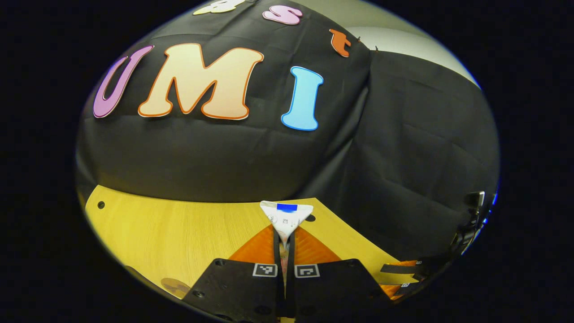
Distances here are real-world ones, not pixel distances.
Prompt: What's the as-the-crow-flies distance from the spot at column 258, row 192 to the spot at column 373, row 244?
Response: 51.3 centimeters

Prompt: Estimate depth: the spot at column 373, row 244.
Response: 39.5 centimeters

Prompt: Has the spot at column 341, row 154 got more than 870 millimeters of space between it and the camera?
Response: nope

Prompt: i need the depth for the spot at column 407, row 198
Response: 50.0 centimeters

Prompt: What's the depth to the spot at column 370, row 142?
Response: 63.9 centimeters

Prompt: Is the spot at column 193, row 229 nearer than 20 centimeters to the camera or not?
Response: nope

